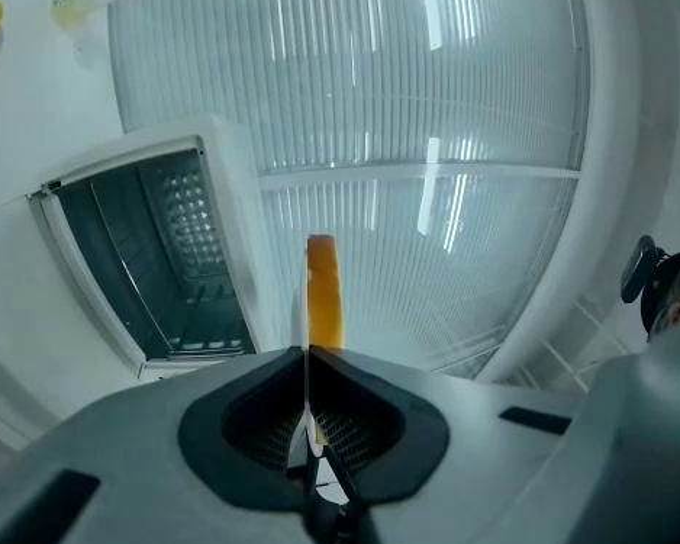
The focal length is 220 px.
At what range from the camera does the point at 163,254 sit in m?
0.364

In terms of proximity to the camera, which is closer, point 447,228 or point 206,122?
point 206,122

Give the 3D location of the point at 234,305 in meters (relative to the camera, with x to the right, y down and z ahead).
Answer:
(-0.214, 0.074, 0.418)

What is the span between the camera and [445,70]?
1.213 ft

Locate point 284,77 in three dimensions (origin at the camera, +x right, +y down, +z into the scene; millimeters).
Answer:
(-92, -372, 313)

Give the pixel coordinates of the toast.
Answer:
[324, 290]

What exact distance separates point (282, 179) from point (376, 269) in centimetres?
38.0

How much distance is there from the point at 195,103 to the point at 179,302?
1.396ft

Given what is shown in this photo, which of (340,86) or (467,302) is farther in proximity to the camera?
(467,302)

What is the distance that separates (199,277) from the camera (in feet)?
1.514

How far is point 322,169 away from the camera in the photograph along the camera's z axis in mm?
438

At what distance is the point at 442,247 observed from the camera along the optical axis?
0.683m

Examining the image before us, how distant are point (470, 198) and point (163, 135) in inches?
28.68

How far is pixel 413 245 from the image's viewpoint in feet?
2.121

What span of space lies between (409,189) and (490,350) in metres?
1.343

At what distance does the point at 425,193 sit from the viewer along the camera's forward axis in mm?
552

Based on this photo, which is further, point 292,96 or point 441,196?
point 441,196

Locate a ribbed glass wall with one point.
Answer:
(408,86)

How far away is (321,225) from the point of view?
0.531m
